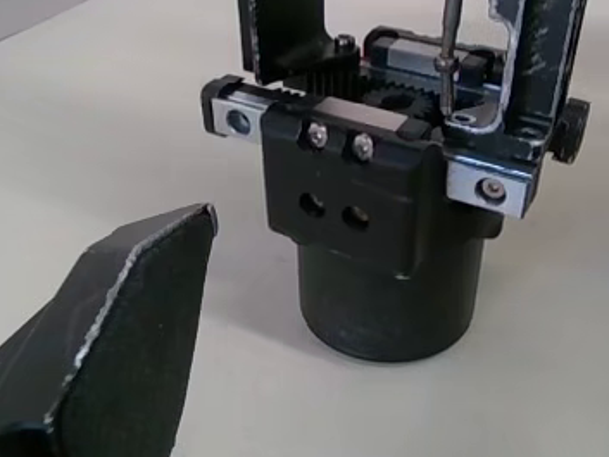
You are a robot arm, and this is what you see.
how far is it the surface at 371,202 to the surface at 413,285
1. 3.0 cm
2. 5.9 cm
1
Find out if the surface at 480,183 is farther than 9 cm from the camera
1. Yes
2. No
1
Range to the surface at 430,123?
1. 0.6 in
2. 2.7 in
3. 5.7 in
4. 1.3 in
3
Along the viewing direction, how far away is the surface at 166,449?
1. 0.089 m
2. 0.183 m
1
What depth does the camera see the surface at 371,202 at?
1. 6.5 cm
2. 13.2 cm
2
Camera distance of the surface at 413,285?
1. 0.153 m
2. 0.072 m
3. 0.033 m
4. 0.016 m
1
